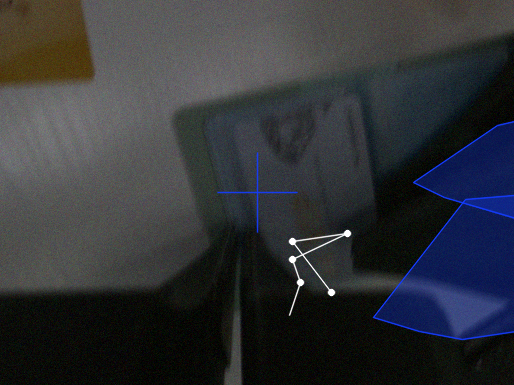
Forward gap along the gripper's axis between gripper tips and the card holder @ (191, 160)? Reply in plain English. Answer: The axial distance from the jaws to the card holder @ (191, 160) is 0.023 metres.
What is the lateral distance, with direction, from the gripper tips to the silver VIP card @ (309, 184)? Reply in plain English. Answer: Laterally, the silver VIP card @ (309, 184) lies away from the gripper tips by 0.030 metres right.
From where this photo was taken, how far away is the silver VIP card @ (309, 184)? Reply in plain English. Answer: Relative to the camera, the silver VIP card @ (309, 184) sits at a depth of 0.145 metres.
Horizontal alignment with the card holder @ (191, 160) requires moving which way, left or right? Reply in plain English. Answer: In the photo, the card holder @ (191, 160) is found to the left of the gripper.
